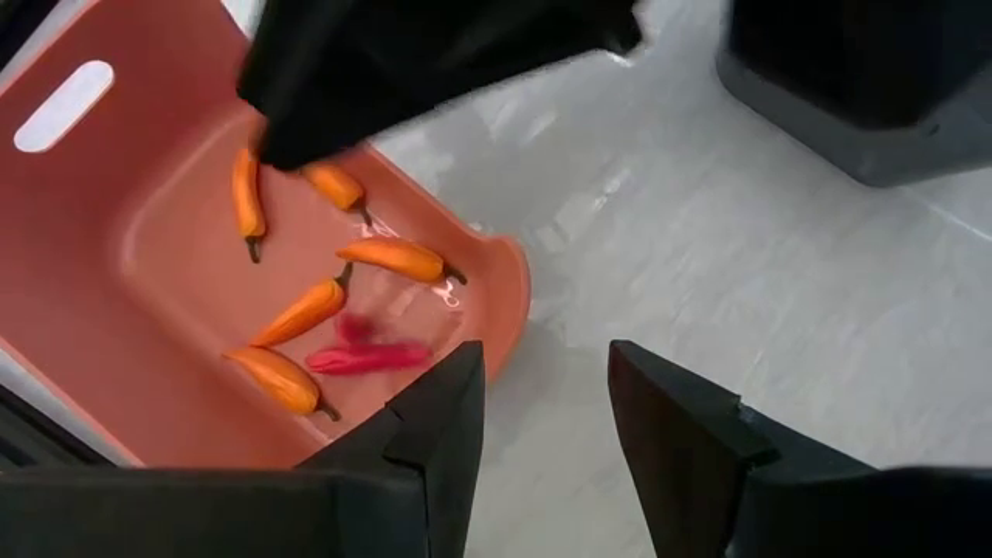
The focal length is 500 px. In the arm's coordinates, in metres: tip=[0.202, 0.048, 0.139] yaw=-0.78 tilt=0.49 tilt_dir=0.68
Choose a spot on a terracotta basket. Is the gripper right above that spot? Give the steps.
Terracotta basket: pixel (135, 293)
Spot straight below the gripper: (504, 361)
Gap right in the image ≈ -0.185 m
Gap up in the image ≈ 0.034 m
Image right, in the arm's axes = (cos(yaw), sin(yaw)) = (cos(-0.78), sin(-0.78)) = (0.711, -0.703)
Image up, in the arm's axes = (-sin(yaw), cos(yaw)) = (0.703, 0.711)
Move = gap right × image right + gap up × image up = -0.185 × (0.711, -0.703) + 0.034 × (0.703, 0.711) = (-0.108, 0.154) m
Goal = tip + move = (0.202, 0.048) + (-0.108, 0.154) = (0.094, 0.202) m
Distance to move = √((-0.108)² + 0.154²) = 0.188 m
Lined up (within 0.02 m)? 0.188 ≥ 0.02, so no
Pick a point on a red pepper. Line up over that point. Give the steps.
Red pepper: pixel (357, 358)
Spot straight below the gripper: (504, 361)
Gap right in the image ≈ -0.073 m
Gap up in the image ≈ 0.001 m
Image right, in the arm's axes = (cos(yaw), sin(yaw)) = (cos(-0.78), sin(-0.78)) = (0.711, -0.703)
Image up, in the arm's axes = (-sin(yaw), cos(yaw)) = (0.703, 0.711)
Move = gap right × image right + gap up × image up = -0.073 × (0.711, -0.703) + 0.001 × (0.703, 0.711) = (-0.051, 0.052) m
Goal = tip + move = (0.202, 0.048) + (-0.051, 0.052) = (0.151, 0.100) m
Distance to move = √((-0.051)² + 0.052²) = 0.073 m
Lined up to begin with (within 0.02 m)? 0.073 ≥ 0.02, so no
